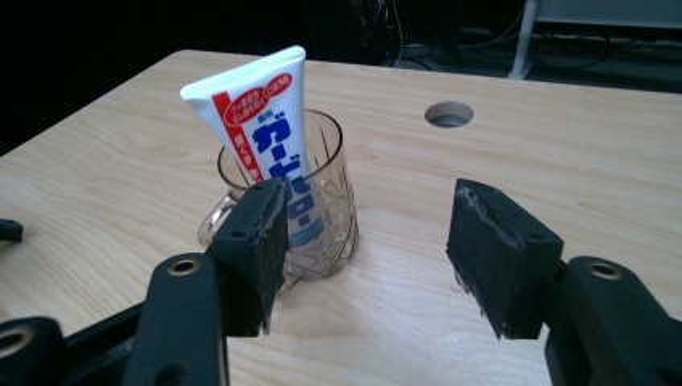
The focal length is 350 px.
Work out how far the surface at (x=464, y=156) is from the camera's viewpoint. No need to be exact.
0.3 metres

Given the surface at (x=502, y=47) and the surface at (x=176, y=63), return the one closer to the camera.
The surface at (x=176, y=63)

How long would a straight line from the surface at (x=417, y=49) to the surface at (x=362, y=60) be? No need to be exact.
0.4 metres

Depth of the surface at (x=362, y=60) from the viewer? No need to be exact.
1.7 metres

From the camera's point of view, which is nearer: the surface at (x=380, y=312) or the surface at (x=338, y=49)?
The surface at (x=380, y=312)

